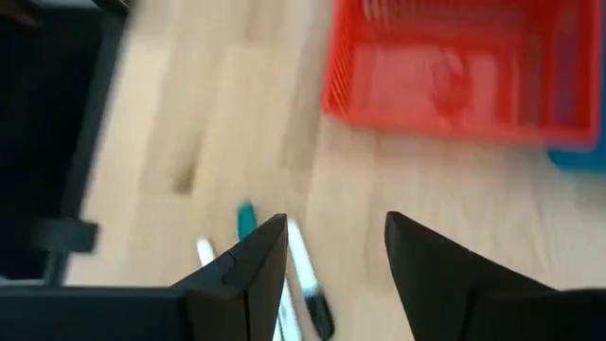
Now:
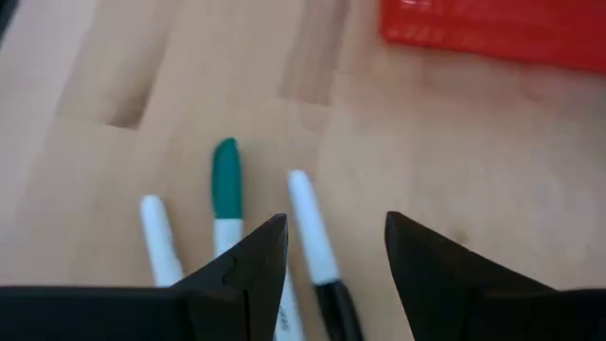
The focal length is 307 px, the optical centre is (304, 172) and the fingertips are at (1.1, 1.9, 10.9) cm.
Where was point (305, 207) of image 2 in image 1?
[296, 244]
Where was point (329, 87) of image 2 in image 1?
[311, 159]
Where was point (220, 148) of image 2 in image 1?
[241, 206]
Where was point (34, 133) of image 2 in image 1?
[127, 200]
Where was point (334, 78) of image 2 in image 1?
[315, 152]
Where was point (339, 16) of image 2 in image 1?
[317, 108]
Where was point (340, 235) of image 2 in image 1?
[319, 263]
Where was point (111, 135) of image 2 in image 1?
[174, 199]
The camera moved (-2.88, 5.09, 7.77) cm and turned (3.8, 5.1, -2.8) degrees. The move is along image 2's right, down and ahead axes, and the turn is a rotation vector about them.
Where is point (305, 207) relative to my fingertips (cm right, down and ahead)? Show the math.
Same point in image 1: (296, 244)
Lens distortion: small
Without the rotation = (296, 244) rotated by (-3.8, -5.1, 2.8) degrees = (264, 265)
Parallax in y = 265 − 207 = 58 px
Pixels from centre = 265 − 172 = 93 px
Depth = (focal length × move down − pixels from centre × move ahead) ÷ parallax = (307 × 5.09 − 93 × 7.77) ÷ 58 = (1562.63 − 722.61) ÷ 58 = 840.02 ÷ 58 = 14.5 cm
Right of the camera = (x − centre x) × depth ÷ focal length = (305 − 304) × 14.5 ÷ 307 = 0.0 cm
Down from the camera = (y − centre y) × depth ÷ focal length = (207 − 172) × 14.5 ÷ 307 = 1.7 cm
From the fingertips = (right, down, depth) − fingertips = (0.0, 1.7, 14.5) − (1.1, 1.9, 10.9) = (-1.1, -0.2, 3.6) cm
Is that point where the fingertips would close? no
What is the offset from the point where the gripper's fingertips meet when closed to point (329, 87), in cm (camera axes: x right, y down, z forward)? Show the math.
Same point in image 1: (311, 159)
Lens distortion: small
Without the rotation = (311, 159) rotated by (-3.8, -5.1, 2.8) degrees = (284, 179)
Parallax in y = 179 − 87 = 92 px
Pixels from centre = 179 − 172 = 7 px
Depth = (focal length × move down − pixels from centre × move ahead) ÷ parallax = (307 × 5.09 − 7 × 7.77) ÷ 92 = (1562.63 − 54.39) ÷ 92 = 1508.24 ÷ 92 = 16.4 cm
Right of the camera = (x − centre x) × depth ÷ focal length = (329 − 304) × 16.4 ÷ 307 = 1.3 cm
Down from the camera = (y − centre y) × depth ÷ focal length = (87 − 172) × 16.4 ÷ 307 = -4.5 cm
From the fingertips = (right, down, depth) − fingertips = (1.3, -4.5, 16.4) − (1.1, 1.9, 10.9) = (0.2, -6.4, 5.5) cm
Is that point where the fingertips would close? no
